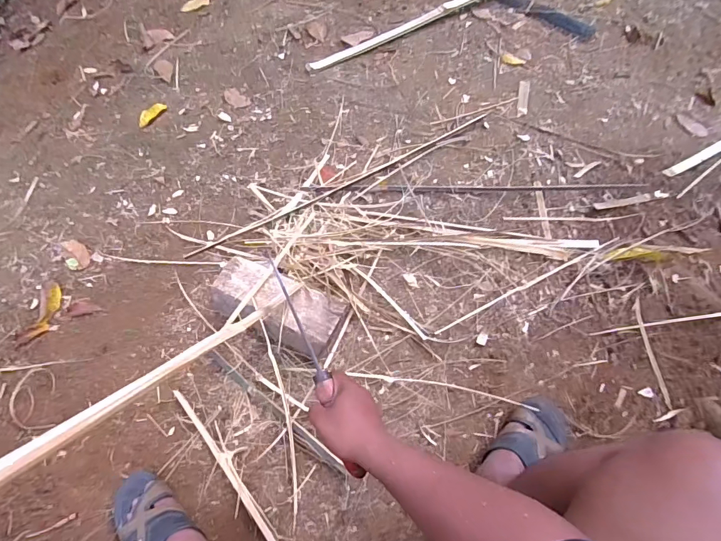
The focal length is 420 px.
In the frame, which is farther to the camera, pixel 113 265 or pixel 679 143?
pixel 679 143

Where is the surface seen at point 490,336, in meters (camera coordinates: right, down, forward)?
(0.284, 0.146, 0.943)

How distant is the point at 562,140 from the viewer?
47.87 inches

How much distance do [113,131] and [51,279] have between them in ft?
1.686

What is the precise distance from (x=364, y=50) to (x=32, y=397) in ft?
4.351

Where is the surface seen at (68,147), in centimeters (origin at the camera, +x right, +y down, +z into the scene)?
(-87.3, -36.8, 119.3)

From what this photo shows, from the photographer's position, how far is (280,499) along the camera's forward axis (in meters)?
0.775

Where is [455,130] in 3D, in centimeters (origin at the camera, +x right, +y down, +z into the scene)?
(26.3, -39.3, 119.3)

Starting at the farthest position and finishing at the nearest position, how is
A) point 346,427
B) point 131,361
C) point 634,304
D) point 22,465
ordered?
point 634,304 > point 131,361 > point 346,427 > point 22,465

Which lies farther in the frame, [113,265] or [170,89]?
[170,89]

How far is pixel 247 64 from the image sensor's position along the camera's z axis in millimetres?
1348

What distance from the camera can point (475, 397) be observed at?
2.864ft

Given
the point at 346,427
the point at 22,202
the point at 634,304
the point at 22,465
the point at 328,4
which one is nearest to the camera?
the point at 22,465

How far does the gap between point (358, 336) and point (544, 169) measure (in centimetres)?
69.0

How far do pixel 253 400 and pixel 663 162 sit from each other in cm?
125.3

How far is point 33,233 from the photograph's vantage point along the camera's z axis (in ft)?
3.453

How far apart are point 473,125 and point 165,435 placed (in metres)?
1.105

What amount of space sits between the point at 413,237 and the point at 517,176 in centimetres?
35.5

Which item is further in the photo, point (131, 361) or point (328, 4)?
point (328, 4)

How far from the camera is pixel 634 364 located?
36.13 inches

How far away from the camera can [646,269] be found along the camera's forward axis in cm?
102.9

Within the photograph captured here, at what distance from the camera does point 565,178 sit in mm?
1158

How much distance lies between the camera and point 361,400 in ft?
1.692
